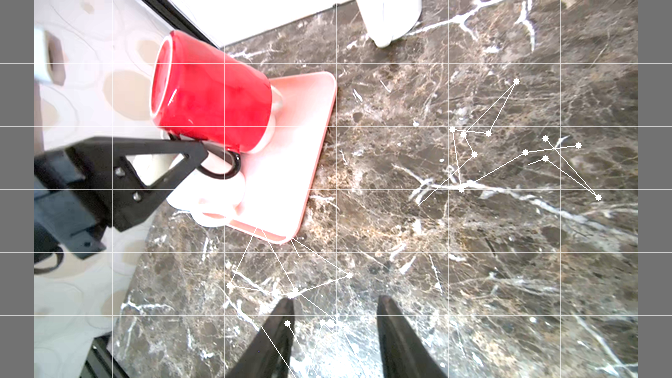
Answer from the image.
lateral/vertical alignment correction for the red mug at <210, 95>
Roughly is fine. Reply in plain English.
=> 11 cm left and 7 cm up in the gripper's frame.
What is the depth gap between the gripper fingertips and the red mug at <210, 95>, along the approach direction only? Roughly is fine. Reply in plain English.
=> 15 cm along the approach axis.
